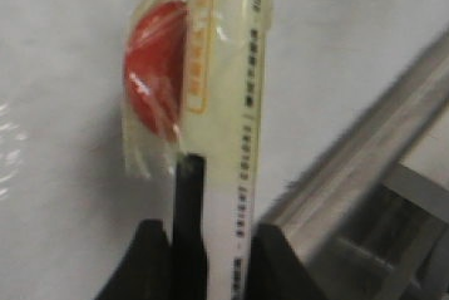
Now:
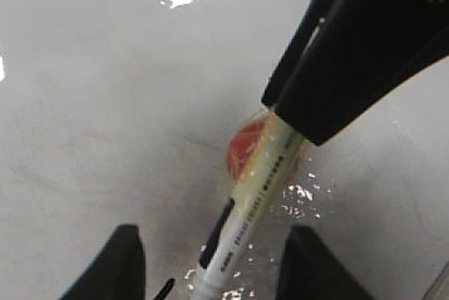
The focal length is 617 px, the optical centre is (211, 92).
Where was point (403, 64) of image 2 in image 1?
moved
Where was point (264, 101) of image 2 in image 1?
moved
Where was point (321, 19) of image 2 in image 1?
moved
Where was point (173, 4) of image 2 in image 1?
out of view
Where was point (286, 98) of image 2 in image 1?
moved
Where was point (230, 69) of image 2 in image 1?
out of view
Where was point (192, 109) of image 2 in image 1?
out of view
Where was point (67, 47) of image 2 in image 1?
out of view
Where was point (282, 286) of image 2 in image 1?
on the gripper
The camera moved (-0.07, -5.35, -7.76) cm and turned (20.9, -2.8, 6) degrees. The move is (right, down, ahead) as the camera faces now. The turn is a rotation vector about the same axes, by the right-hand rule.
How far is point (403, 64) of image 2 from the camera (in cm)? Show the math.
Same point in image 1: it moved, so can't triangulate
Depth by eye ≈ 20.6 cm
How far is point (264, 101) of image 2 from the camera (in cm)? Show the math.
Same point in image 1: it moved, so can't triangulate
Depth by eye ≈ 23.7 cm
